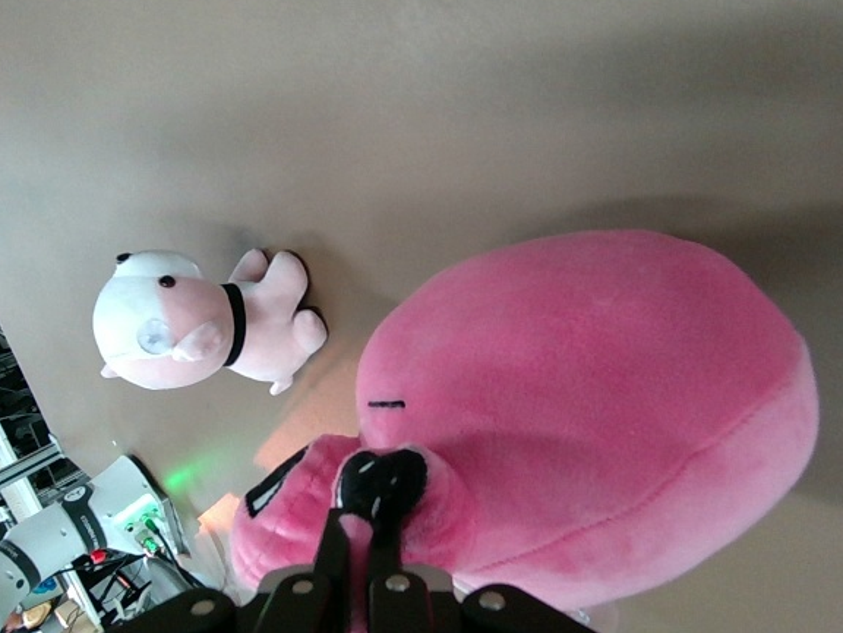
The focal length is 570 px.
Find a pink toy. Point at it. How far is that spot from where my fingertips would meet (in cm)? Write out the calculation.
Where the fingertips would meet: at (364, 538), depth ≈ 16.4 cm
Pink toy: at (605, 399), depth ≈ 15.8 cm
Forward = object depth − fingertip depth = 15.8 − 16.4 = -0.6 cm
Right of the fingertips ≈ 6.8 cm
Down from the fingertips ≈ -4.1 cm
Straight-line distance = √(forward² + right² + down²) = √((-0.6)² + 6.8² + (-4.1)²) = 8.0 cm
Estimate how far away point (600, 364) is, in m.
0.162
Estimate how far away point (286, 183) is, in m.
0.480
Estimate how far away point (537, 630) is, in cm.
10.0
